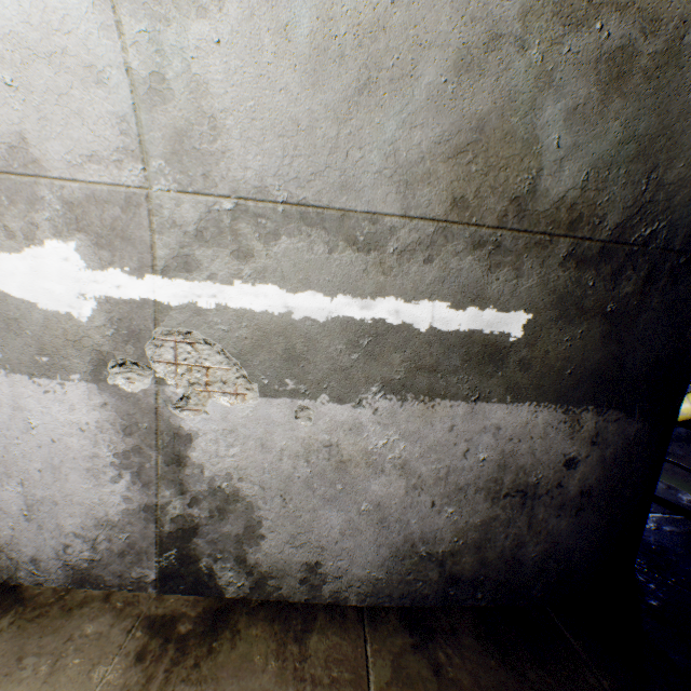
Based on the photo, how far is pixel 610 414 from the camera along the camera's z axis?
6.66 ft

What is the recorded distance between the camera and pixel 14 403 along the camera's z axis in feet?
5.99

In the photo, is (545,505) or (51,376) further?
(545,505)

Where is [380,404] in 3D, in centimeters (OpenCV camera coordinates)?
(19, 32, 188)

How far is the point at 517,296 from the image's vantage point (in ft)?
5.87

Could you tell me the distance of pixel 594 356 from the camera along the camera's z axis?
1921 millimetres

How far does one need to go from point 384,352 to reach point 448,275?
501 millimetres

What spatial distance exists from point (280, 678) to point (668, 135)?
121 inches

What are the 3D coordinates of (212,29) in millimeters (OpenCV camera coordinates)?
(-495, -1172, 1282)

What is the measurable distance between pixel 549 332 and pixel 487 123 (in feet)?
3.53

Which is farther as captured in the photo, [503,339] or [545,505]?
[545,505]

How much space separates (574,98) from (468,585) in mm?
2615

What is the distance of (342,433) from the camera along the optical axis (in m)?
1.90

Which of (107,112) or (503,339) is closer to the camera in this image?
(107,112)

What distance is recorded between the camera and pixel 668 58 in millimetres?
1336

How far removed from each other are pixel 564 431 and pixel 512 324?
2.44ft

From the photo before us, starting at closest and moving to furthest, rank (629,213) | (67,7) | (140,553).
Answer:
(67,7) → (629,213) → (140,553)

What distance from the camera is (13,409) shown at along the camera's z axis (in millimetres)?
1834

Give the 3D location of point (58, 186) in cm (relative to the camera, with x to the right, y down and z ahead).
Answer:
(-130, -72, 156)

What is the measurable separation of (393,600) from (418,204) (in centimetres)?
228

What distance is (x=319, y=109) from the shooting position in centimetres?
142

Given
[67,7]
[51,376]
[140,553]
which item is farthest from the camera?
[140,553]

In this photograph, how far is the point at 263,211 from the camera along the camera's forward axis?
1606 millimetres
